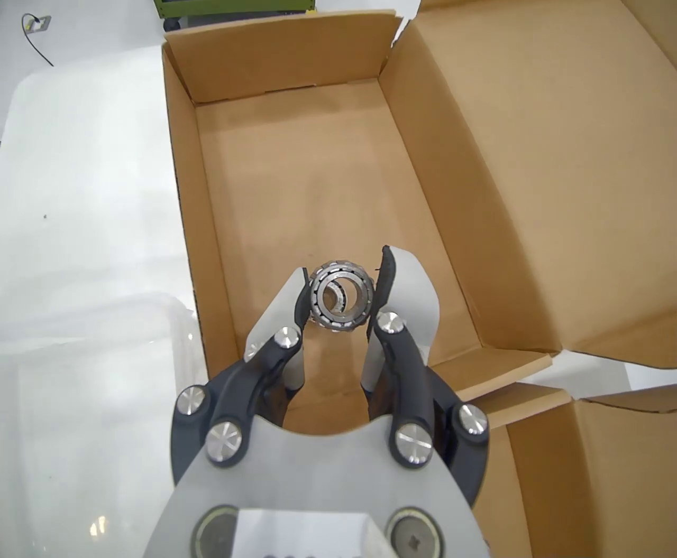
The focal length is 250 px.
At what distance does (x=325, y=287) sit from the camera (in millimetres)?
122

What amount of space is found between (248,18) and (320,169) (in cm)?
133.6

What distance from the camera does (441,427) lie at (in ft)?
0.225

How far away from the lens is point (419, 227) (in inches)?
9.11

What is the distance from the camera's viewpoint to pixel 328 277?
4.73 inches

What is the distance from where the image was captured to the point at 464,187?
198mm

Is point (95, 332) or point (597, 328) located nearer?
point (597, 328)

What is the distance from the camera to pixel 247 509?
4.7 centimetres

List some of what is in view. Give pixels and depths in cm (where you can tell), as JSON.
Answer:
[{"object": "silver ring-shaped metal roller bearing", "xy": [338, 303]}, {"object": "open brown cardboard box", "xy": [317, 185], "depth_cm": 23.4}]

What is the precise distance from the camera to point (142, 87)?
25.0cm

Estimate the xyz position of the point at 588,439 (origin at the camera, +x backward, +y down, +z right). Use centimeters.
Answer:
(-13.5, 10.2, 15.4)

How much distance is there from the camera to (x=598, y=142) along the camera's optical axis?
168 mm

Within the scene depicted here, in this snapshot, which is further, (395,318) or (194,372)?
(194,372)

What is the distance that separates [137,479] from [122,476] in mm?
11

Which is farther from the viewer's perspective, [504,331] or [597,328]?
[504,331]

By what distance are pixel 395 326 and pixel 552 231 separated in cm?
15.9

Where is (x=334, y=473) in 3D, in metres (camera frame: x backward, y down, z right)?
(-0.053, 0.044, 0.001)

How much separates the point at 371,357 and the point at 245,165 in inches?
8.44
